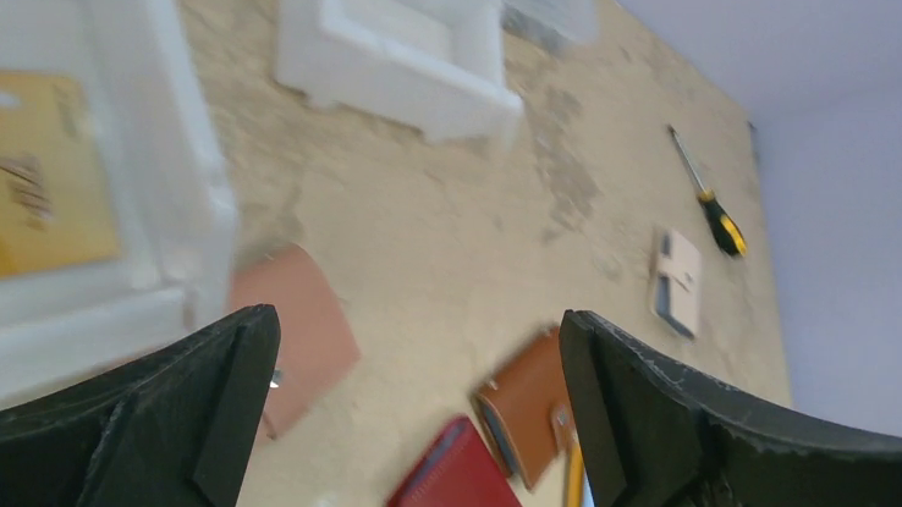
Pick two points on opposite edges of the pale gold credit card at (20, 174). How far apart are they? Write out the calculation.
Physical span ≈ 8.7 cm
Edges: (20, 72), (20, 273)
Span in pixels = 273 − 72 = 201 px
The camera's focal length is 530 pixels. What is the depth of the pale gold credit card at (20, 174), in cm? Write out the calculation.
Depth = focal length × physical span ÷ span in pixels = 530 × 8.7 ÷ 201 = 22.9 cm
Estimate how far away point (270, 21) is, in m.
0.320
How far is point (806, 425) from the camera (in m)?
0.070
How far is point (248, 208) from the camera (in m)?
0.288
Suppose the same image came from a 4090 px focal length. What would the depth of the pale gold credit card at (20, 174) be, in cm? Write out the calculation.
Depth = focal length × physical span ÷ span in pixels = 4090 × 8.7 ÷ 201 = 177.0 cm
